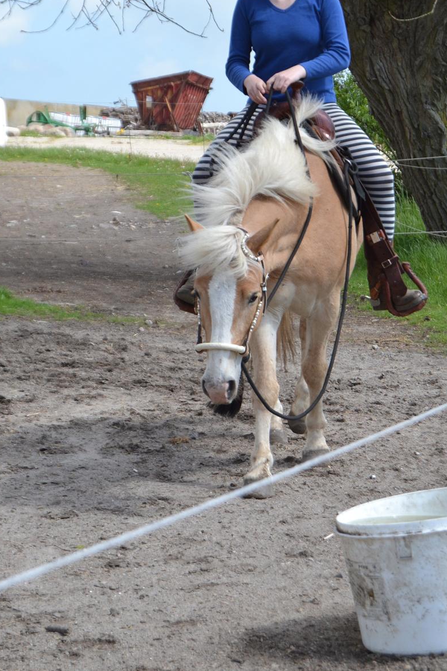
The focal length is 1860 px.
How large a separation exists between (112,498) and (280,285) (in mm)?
1321

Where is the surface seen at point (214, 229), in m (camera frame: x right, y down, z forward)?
(-0.04, -0.45, 7.80)

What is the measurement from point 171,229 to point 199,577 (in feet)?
64.7

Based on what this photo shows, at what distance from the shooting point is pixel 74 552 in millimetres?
7564

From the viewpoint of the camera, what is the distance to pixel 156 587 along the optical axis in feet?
22.5

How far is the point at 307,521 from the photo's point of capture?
8.11 m

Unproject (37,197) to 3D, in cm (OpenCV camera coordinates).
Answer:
(-303, -224, 3026)

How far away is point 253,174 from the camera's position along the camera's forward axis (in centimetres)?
851

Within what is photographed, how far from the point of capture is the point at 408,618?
5313 millimetres

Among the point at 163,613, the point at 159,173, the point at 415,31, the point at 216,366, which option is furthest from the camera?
the point at 159,173

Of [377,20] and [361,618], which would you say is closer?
[361,618]

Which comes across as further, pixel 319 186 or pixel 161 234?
pixel 161 234

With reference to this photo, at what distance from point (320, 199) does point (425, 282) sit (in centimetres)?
996

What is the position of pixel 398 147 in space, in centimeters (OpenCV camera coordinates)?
(196, -211, 2082)

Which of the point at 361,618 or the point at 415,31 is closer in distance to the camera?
the point at 361,618

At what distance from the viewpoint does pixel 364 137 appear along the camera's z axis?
407 inches

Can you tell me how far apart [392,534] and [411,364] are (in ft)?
30.1

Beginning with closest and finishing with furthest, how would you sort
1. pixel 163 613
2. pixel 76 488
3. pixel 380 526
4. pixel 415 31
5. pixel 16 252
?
pixel 380 526
pixel 163 613
pixel 76 488
pixel 415 31
pixel 16 252

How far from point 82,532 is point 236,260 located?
4.46 feet

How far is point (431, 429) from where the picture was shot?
10.9 metres

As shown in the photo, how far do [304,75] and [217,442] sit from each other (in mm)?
2523

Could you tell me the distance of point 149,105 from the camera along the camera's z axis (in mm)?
66662

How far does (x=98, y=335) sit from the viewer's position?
51.3 ft
